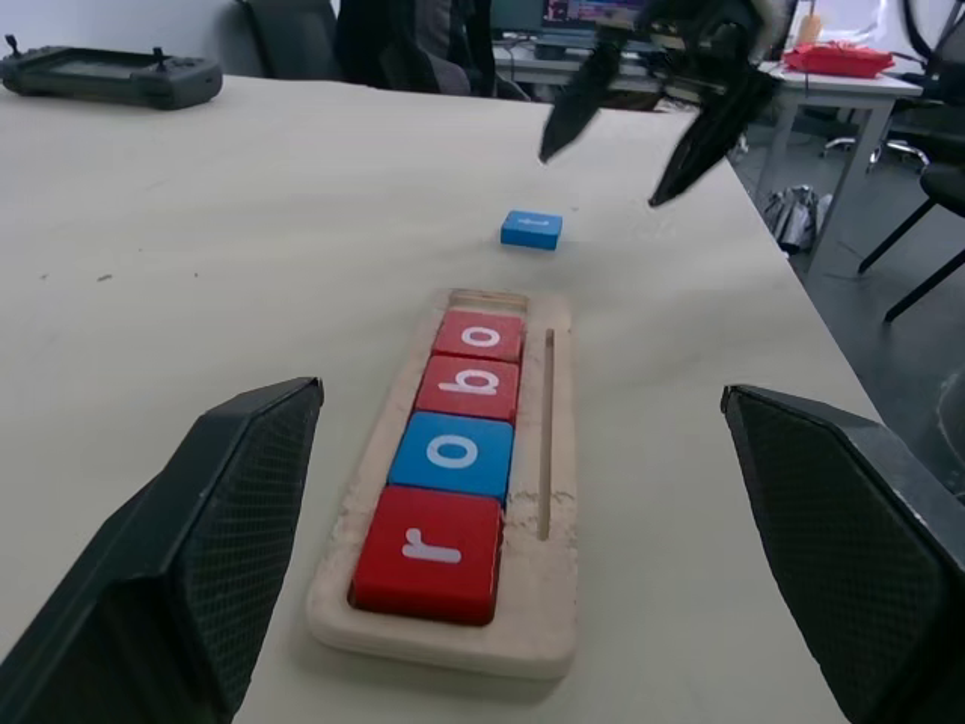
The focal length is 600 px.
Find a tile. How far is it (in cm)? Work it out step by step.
Position in the image: (430, 551)
Edge pixels: (364, 546), (496, 563)
Size in pixels = √((496 − 364)² + (563 − 546)²) = 133 px
True size ≈ 3.0 cm
Depth = focal length × true size / size in pixels = 600 × 3.0 / 133 = 13.5 cm
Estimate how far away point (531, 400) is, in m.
0.191
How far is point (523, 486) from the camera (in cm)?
15.7
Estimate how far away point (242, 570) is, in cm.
6.9
